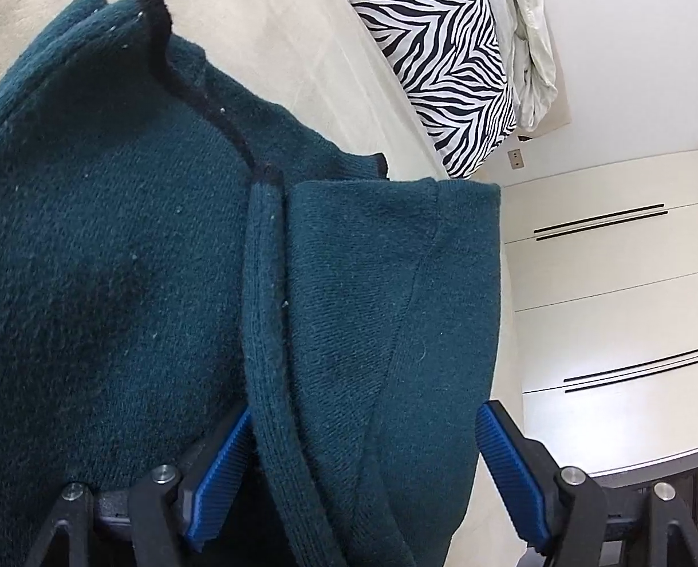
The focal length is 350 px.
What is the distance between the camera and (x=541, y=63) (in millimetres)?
671

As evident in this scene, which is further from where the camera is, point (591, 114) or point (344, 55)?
point (591, 114)

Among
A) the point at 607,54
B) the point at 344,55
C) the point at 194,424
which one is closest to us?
the point at 194,424

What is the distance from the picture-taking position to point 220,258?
0.117m

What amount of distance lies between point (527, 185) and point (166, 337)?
2.676m

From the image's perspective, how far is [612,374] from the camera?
152.0 centimetres

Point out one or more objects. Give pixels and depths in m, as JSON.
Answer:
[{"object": "cream bed", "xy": [263, 16], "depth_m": 0.198}]

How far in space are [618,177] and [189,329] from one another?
2.780m

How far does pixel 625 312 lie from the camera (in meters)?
1.598

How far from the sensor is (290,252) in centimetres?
12.5

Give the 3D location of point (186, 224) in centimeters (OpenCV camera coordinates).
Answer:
(-5.4, -2.0, 10.8)

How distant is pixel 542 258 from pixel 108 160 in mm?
2348

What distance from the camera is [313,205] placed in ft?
0.446

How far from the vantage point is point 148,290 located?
0.297 feet

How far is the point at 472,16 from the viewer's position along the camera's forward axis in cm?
49.9

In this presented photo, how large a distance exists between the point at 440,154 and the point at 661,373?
1.832 m

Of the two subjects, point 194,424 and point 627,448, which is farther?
point 627,448

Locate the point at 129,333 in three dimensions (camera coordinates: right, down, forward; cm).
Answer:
(-6.0, 1.2, 8.3)
